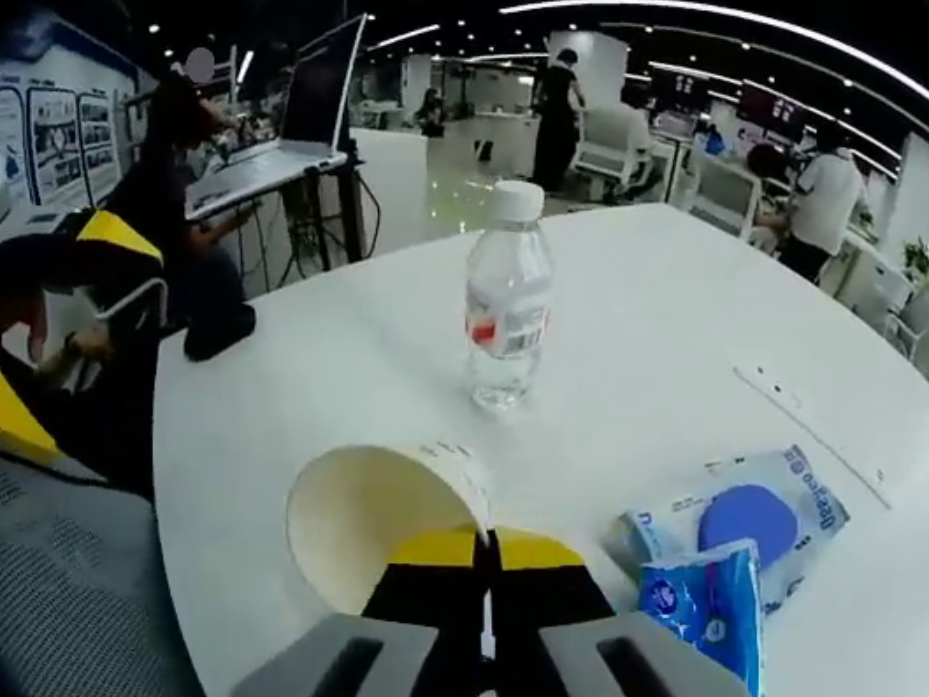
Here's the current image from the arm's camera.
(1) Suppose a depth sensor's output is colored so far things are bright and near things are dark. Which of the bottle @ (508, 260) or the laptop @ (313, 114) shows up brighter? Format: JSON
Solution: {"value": "the laptop"}
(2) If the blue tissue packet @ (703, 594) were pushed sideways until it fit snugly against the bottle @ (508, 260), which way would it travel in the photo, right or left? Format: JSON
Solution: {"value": "left"}
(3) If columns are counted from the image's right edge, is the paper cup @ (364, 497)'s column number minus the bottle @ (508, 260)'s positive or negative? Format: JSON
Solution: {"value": "positive"}
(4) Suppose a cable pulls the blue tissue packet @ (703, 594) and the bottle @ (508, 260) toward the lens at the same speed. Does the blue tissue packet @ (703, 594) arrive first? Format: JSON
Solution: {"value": "yes"}
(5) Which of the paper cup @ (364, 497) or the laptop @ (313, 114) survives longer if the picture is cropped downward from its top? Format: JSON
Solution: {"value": "the paper cup"}
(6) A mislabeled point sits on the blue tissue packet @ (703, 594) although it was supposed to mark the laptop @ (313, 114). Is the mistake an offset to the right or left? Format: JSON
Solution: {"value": "right"}
